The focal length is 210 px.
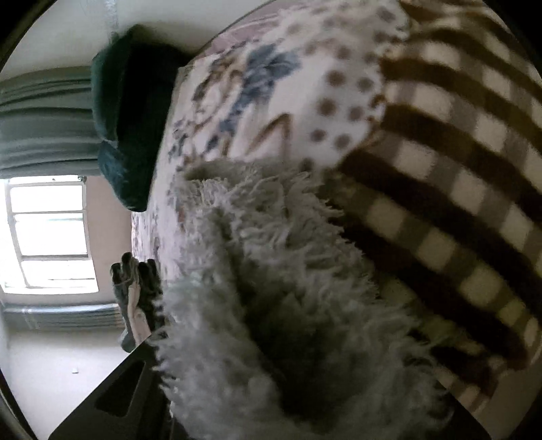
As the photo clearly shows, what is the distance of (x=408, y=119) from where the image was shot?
0.079 meters

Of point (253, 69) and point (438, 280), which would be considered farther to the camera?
point (253, 69)

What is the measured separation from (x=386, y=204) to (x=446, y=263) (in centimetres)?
4.4

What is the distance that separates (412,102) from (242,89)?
207 millimetres

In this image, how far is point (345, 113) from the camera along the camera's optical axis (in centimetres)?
11.0

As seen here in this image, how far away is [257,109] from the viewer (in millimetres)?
187

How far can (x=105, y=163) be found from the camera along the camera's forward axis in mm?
742

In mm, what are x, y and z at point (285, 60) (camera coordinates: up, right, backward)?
(164, 15, -151)

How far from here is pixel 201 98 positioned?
33.3 cm

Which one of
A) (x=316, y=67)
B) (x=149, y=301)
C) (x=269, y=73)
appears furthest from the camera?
(x=149, y=301)

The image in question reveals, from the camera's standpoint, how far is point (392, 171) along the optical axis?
0.091 metres

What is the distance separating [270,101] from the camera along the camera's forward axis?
0.559 ft

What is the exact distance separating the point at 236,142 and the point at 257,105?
0.049 m

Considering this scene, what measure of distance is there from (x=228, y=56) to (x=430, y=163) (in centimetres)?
35.6

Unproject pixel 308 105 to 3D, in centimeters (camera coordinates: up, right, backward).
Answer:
(9.3, 2.9, -13.3)

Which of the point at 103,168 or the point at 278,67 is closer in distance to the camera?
the point at 278,67

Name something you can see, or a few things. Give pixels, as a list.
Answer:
- bright window (47,234)
- dark teal cushion (125,112)
- brown-and-cream checked blanket (457,190)

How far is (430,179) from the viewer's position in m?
0.075
